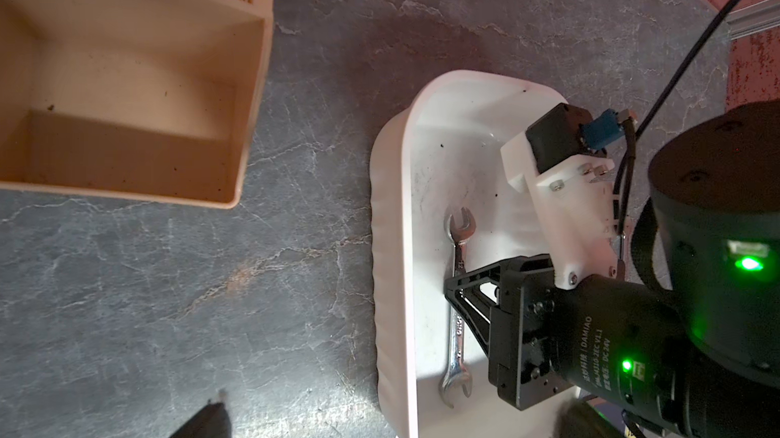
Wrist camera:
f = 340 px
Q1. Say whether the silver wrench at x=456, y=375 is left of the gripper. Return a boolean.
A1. False

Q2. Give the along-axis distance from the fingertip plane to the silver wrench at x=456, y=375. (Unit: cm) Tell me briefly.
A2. 14.0 centimeters or so.

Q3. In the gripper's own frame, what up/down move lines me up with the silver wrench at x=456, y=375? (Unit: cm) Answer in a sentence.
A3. It's 14.7 centimeters down in the gripper's frame.

